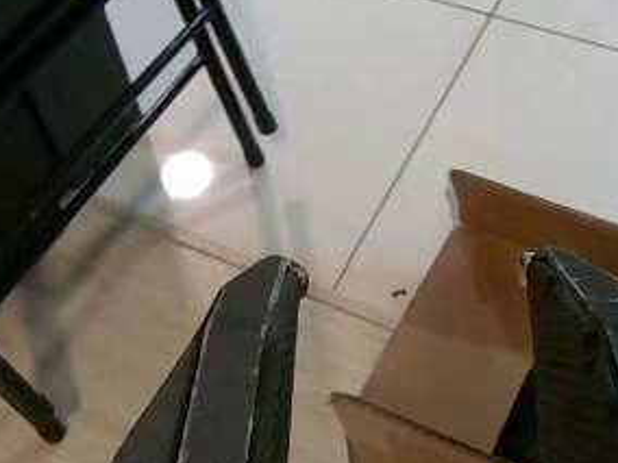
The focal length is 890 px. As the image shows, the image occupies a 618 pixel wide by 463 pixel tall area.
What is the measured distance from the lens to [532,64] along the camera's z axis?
1.097m

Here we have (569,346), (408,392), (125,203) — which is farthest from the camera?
(125,203)

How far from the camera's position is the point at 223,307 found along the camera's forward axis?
91mm

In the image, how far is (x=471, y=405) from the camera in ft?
1.779

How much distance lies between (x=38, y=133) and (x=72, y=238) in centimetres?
16.2

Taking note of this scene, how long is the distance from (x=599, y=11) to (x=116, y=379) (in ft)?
2.474

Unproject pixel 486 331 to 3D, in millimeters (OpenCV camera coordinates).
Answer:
(113, 64, 568)

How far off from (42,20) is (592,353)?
2.518 feet

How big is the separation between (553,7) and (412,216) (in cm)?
38.1

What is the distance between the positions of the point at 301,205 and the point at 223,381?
936 mm

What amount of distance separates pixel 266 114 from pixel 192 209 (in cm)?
13.8

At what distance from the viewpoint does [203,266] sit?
38.60 inches

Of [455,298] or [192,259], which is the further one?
[192,259]

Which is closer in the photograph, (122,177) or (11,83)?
(11,83)

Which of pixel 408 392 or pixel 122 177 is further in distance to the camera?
pixel 122 177

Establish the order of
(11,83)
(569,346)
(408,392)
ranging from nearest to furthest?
1. (569,346)
2. (408,392)
3. (11,83)

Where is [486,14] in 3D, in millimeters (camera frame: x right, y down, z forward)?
(234, -288, 1153)

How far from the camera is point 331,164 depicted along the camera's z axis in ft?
3.423

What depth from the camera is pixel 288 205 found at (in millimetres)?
1017

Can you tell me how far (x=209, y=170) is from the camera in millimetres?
1055

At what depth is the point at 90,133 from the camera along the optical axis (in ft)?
3.041

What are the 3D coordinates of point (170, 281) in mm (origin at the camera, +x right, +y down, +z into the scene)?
(-149, 54, 973)

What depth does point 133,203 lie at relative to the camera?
40.85 inches
